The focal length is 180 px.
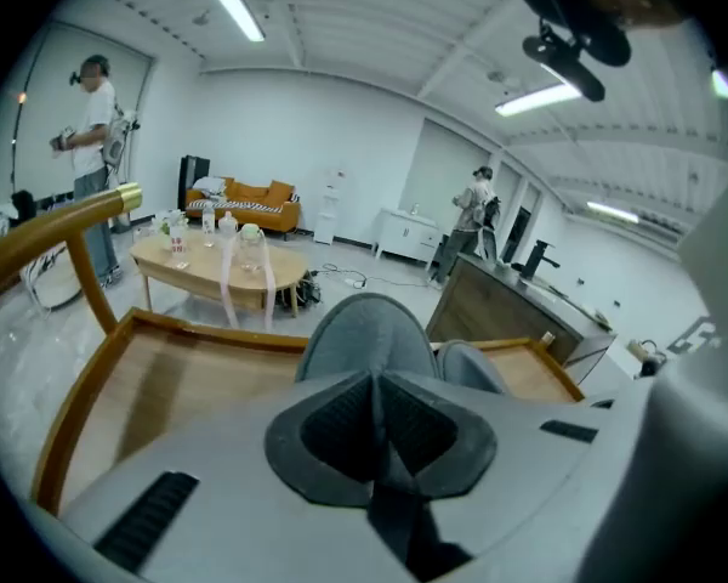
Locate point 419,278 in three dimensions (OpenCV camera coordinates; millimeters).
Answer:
(768, -175, 2485)

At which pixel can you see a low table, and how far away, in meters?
(215, 266), 0.648 meters

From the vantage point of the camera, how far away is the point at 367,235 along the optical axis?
304.1 centimetres

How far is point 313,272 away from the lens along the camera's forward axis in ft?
5.741

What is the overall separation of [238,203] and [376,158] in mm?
2191

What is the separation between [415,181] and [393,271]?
1676 millimetres

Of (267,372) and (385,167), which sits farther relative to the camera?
(385,167)

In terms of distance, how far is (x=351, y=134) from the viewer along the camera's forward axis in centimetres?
225.4

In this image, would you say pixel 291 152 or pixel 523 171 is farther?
pixel 523 171

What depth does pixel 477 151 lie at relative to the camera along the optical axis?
2509mm

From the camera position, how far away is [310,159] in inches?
94.04

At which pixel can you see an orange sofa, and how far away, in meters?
(239, 203), 2.203 meters

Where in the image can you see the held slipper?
(359, 332)

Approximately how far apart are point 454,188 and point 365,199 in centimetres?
166.9

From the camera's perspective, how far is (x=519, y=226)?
10.906 ft

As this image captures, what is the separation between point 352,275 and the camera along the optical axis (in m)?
2.013

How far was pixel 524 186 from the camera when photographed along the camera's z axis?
2.722m

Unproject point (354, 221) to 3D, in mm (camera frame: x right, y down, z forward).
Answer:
(-155, -1156, 2915)

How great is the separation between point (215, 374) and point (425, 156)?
3.555 m
